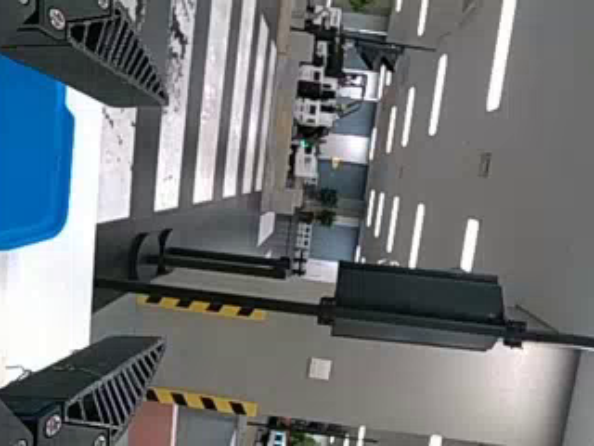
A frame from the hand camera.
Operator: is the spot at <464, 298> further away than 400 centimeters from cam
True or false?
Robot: False.
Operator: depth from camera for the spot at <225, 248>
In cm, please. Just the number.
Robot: 462.0
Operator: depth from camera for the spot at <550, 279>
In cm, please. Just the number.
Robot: 273.3
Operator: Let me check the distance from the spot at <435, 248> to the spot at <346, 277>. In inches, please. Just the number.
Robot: 159.7
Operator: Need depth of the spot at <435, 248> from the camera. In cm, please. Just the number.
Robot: 540.0
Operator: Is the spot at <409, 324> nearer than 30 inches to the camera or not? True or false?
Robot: False.
